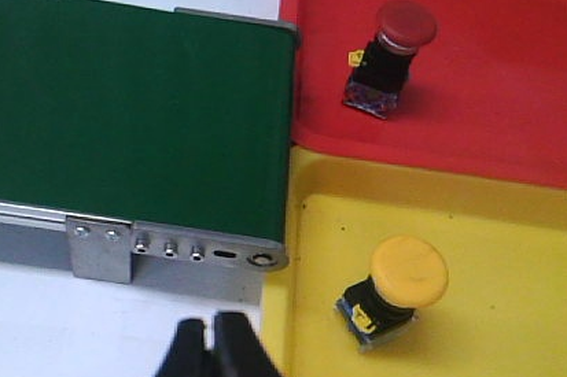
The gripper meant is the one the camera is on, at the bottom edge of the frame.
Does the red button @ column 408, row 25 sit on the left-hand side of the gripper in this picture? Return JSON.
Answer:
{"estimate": false}
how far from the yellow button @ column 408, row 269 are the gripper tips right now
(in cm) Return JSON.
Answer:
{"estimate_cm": 23.3}
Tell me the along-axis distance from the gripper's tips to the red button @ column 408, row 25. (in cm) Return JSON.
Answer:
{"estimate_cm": 32.4}
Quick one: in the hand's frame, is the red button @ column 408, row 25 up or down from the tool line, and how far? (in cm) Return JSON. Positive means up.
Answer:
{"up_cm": 1.7}
